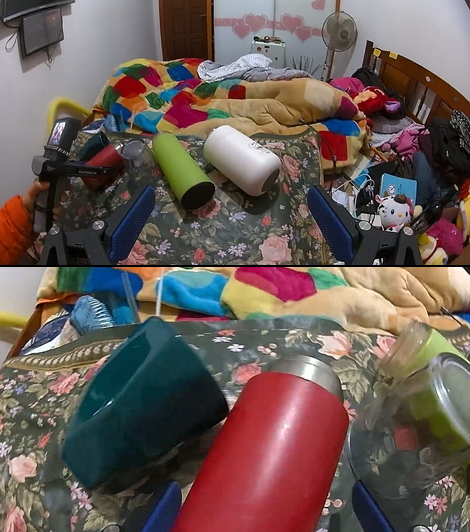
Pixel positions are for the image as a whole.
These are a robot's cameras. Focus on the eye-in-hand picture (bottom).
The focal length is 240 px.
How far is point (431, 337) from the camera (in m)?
0.14
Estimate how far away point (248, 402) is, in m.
0.11
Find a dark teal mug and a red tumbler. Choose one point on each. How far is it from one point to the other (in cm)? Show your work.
Dark teal mug: pixel (137, 415), depth ≈ 9.3 cm
Red tumbler: pixel (259, 486), depth ≈ 8.7 cm
Difference in the image plane ≈ 5.9 cm
Depth difference = 9.3 − 8.7 = 0.6 cm
Straight-line distance = √(difference in the image plane² + depth difference²) = √(5.9² + 0.6²) = 5.9 cm
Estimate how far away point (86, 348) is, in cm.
29.7
